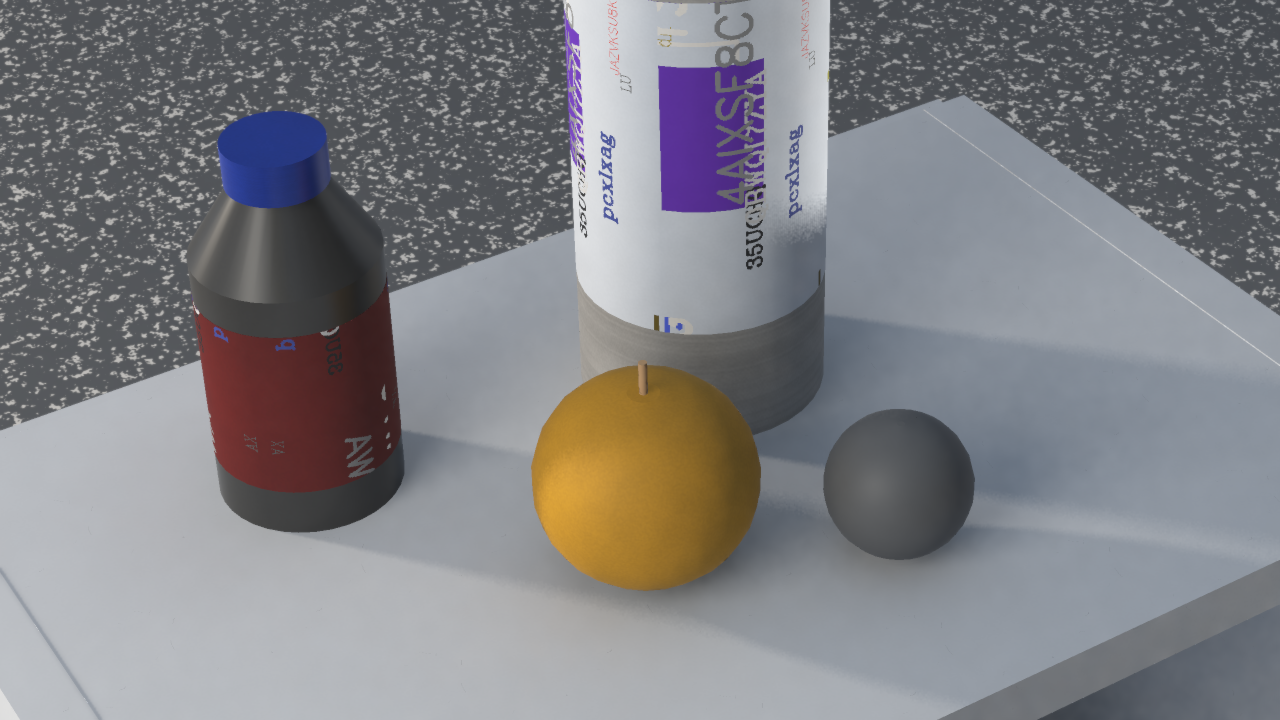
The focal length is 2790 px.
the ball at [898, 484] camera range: 76.9 cm
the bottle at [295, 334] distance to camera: 77.2 cm
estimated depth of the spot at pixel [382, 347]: 79.6 cm
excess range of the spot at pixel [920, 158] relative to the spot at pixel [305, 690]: 21.3 cm
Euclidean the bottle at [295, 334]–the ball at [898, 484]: 17.2 cm
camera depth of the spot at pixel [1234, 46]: 226.4 cm
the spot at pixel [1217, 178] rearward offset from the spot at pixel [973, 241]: 117.5 cm
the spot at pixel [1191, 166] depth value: 211.8 cm
